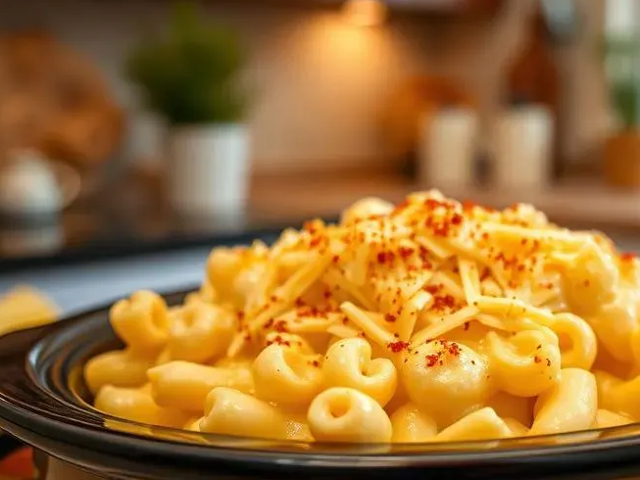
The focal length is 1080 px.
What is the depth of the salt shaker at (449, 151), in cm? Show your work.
Endpoints: (453, 107), (445, 192)
Actual span ~ 22.1 cm
Apparent span = sqrt((453 - 445)**2 + (192 - 107)**2) = 85 px
Depth = focal length * actual span / apparent span = 1080 * 22.1 / 85 = 280.8 cm
